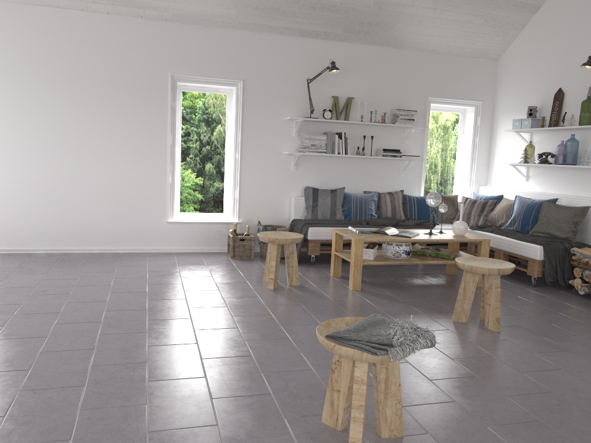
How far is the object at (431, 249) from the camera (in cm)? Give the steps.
Endpoints: (421, 248), (440, 249)
Actual size ~ 19.7 cm
Size in pixels = sqrt((440 - 421)**2 + (249 - 248)**2) = 19 px
Focal length ~ 510 px
Distance = focal length * actual size / size in pixels = 510 * 19.7 / 19 = 528.8 cm
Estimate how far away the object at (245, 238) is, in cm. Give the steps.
Endpoints: (247, 225), (247, 256)
Actual size ~ 37.2 cm
Size in pixels = 256 - 225 = 31 px
Distance = focal length * actual size / size in pixels = 510 * 37.2 / 31 = 612.0 cm
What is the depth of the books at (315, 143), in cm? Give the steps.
Endpoints: (301, 143), (326, 144)
Actual size ~ 31.4 cm
Size in pixels = sqrt((326 - 301)**2 + (144 - 143)**2) = 25 px
Distance = focal length * actual size / size in pixels = 510 * 31.4 / 25 = 640.6 cm
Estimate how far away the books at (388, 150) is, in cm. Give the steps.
Endpoints: (376, 150), (400, 151)
Actual size ~ 30.9 cm
Size in pixels = sqrt((400 - 376)**2 + (151 - 150)**2) = 24 px
Distance = focal length * actual size / size in pixels = 510 * 30.9 / 24 = 656.6 cm
